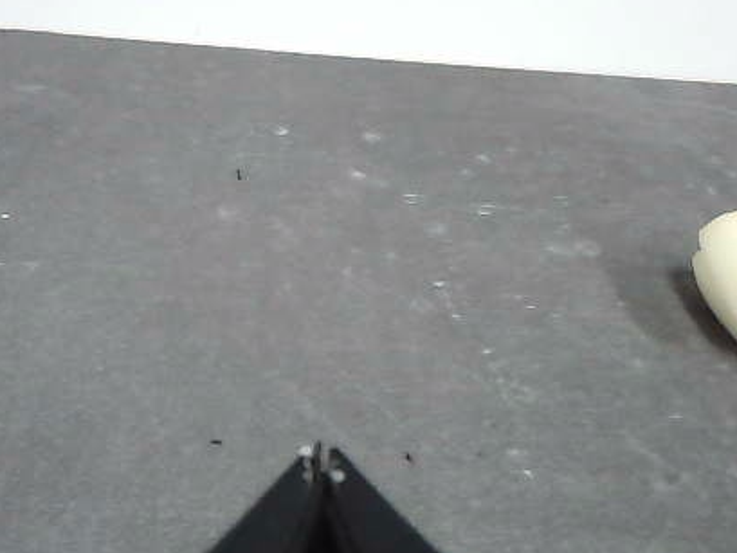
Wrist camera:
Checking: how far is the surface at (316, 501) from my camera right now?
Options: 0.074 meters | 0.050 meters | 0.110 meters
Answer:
0.110 meters
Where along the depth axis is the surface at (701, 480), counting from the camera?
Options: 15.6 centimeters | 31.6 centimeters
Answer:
31.6 centimeters
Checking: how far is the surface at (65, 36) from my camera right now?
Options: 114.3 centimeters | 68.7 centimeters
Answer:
68.7 centimeters
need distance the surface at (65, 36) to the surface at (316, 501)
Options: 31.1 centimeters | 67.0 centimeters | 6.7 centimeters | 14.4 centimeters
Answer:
67.0 centimeters
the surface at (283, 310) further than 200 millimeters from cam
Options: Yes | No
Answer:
Yes
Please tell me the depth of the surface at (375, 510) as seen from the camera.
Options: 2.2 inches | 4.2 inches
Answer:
4.2 inches
